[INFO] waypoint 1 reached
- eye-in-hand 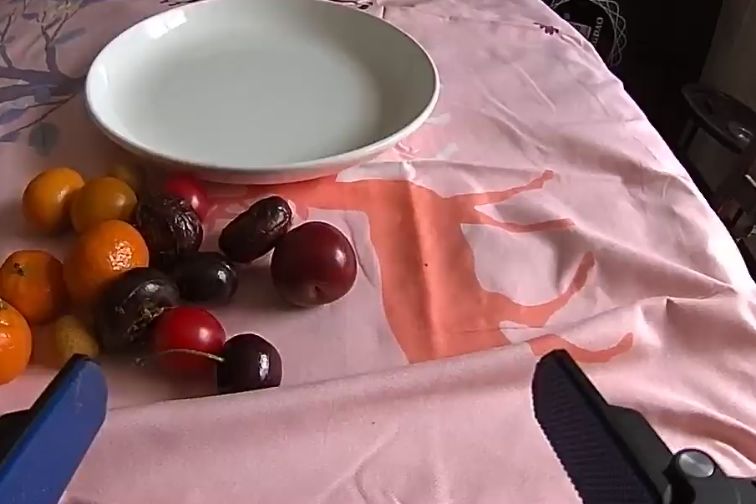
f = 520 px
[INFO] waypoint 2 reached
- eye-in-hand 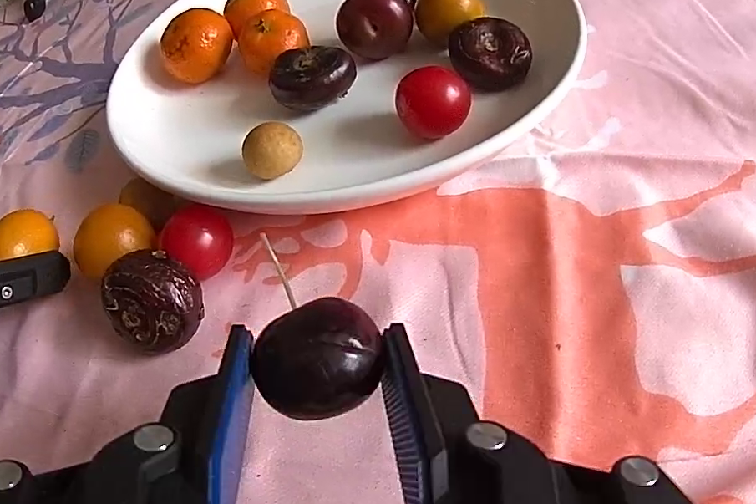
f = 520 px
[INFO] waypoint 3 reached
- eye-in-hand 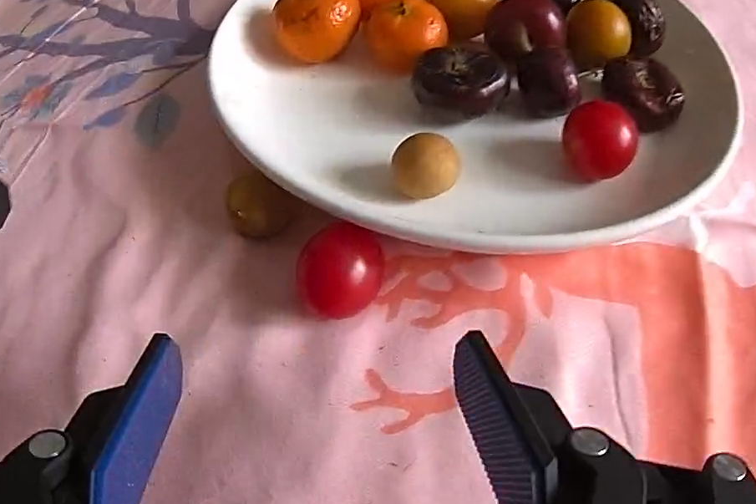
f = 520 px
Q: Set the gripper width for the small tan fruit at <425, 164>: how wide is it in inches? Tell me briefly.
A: About 1.0 in across.
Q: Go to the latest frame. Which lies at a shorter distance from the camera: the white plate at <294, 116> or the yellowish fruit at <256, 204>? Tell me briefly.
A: The yellowish fruit is closer.
